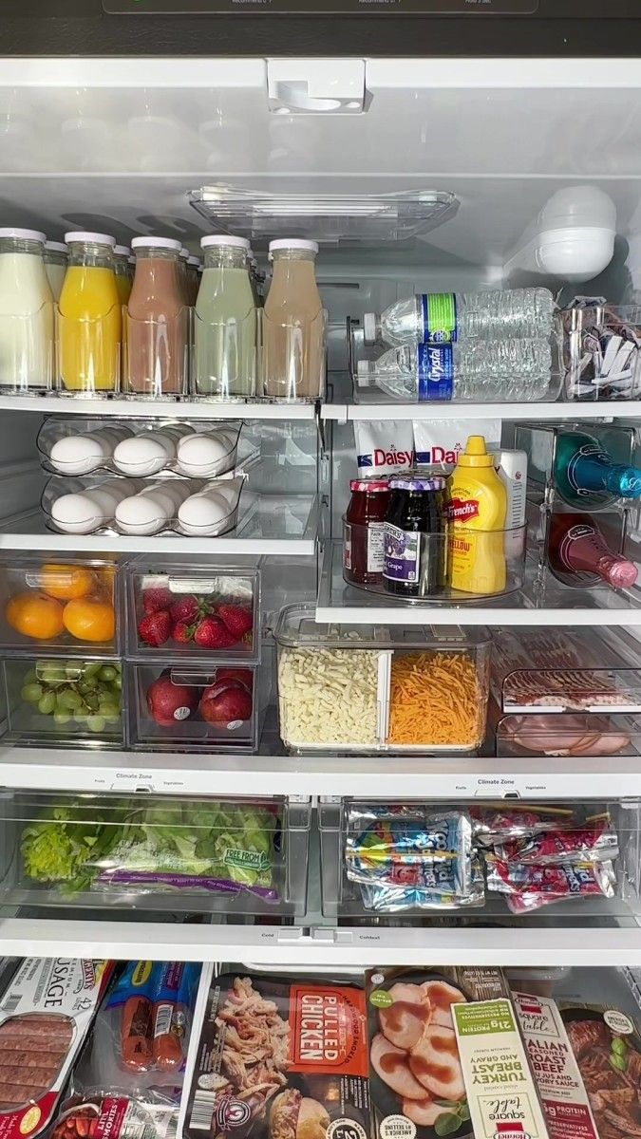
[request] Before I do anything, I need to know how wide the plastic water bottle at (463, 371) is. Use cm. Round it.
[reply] about 6 cm
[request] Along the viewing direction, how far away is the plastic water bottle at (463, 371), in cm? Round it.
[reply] about 113 cm
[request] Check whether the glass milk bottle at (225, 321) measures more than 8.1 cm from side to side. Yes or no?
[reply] no
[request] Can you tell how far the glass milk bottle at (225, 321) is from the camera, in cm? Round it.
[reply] about 110 cm
